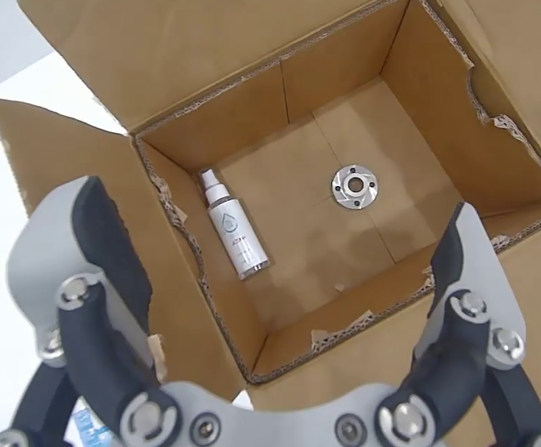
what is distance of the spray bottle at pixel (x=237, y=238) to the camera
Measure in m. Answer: Depth: 0.397 m.
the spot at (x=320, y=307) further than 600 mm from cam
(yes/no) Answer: No
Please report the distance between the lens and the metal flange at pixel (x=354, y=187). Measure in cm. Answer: Close to 42.1 cm.
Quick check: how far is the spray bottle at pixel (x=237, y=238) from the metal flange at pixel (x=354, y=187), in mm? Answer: About 157 mm, straight-line.
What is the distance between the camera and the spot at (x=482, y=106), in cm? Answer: Around 29.4 cm.
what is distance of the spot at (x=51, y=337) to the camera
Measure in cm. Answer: About 8.2 cm from the camera.
